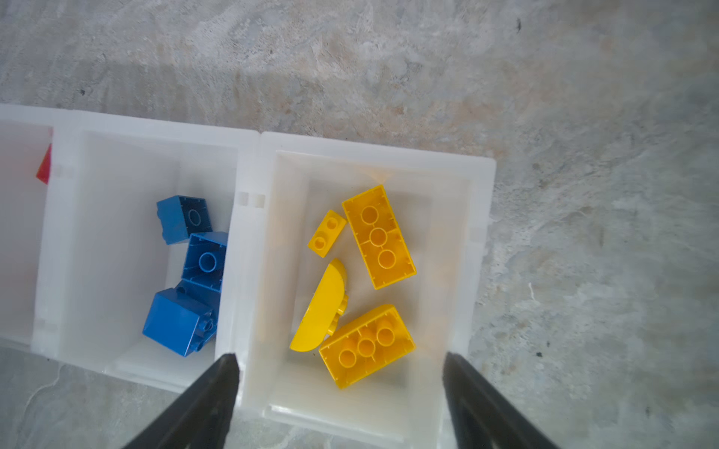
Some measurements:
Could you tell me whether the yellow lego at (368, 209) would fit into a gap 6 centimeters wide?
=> Yes
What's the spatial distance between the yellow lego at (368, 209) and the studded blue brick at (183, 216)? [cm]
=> Roughly 14.0 centimeters
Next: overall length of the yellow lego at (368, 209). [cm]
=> Roughly 6.5 centimeters
